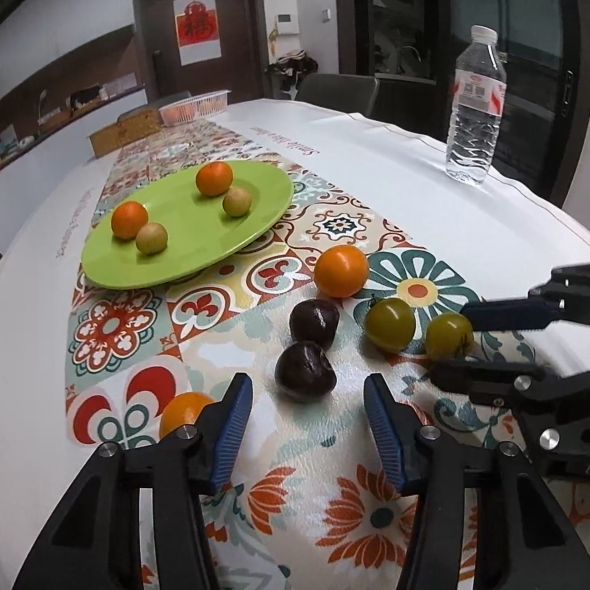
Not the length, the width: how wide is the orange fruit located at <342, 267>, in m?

Roughly 0.033 m

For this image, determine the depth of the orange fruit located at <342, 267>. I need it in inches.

Roughly 6.1 in

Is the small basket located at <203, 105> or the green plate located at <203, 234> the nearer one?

The green plate

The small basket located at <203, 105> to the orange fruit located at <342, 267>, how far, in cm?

Roughly 89.0 cm

